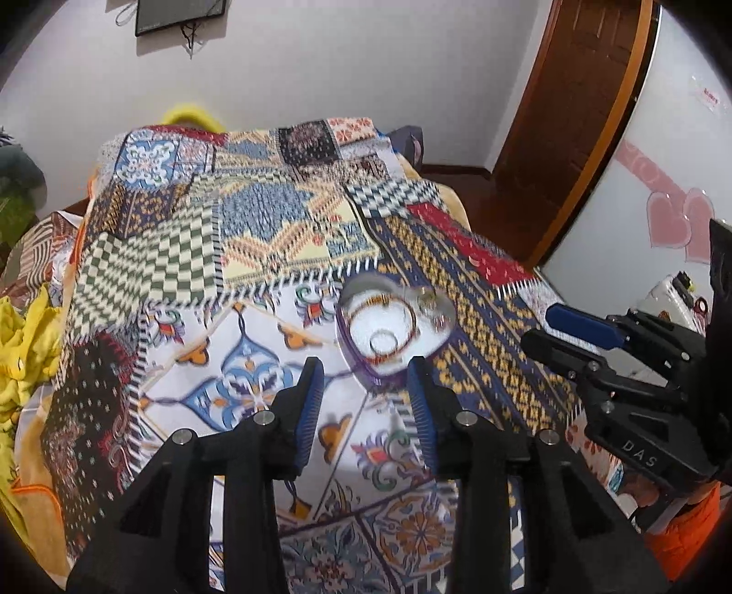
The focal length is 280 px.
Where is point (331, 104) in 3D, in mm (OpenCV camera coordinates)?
(-180, -960, 1179)

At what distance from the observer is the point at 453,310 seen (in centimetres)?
22.7

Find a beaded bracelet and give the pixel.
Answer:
(403, 343)

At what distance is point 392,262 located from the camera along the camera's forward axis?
0.30 m

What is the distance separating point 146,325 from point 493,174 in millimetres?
2320

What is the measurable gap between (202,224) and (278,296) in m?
0.14

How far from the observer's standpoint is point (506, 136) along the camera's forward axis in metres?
1.68

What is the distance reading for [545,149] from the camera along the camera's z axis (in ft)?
4.63

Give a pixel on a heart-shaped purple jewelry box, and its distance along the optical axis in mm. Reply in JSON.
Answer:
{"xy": [366, 373], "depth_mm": 196}

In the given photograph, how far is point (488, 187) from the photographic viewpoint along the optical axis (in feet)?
6.29

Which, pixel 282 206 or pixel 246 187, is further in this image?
pixel 246 187

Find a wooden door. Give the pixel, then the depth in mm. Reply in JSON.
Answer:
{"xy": [567, 114], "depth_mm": 1146}

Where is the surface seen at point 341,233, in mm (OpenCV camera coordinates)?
(-29, -70, 318)

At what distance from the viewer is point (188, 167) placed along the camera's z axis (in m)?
0.42

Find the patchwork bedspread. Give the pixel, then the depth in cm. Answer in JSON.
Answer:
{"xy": [256, 238], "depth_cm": 28.6}

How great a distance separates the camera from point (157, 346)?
17.6 cm

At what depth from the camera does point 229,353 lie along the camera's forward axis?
0.686ft

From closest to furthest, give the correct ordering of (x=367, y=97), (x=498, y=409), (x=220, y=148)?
(x=498, y=409), (x=220, y=148), (x=367, y=97)

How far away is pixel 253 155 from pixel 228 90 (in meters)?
0.76

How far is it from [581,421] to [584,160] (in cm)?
173.9

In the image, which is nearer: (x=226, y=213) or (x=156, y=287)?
(x=156, y=287)
